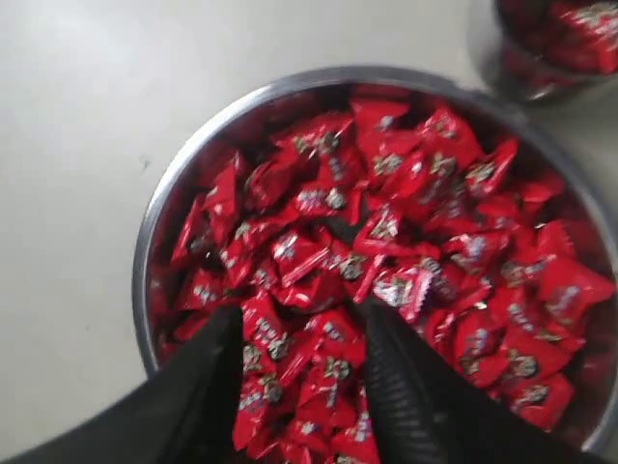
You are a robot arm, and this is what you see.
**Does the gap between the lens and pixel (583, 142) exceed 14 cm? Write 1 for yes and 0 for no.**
1

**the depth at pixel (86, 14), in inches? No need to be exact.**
Approx. 11 in.

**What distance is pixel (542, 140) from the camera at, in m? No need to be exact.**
Approx. 0.20 m.

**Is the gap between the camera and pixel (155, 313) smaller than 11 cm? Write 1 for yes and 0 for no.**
0

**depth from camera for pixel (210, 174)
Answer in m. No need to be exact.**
Approx. 0.25 m.

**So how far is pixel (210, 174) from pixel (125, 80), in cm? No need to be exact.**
Approx. 9 cm.

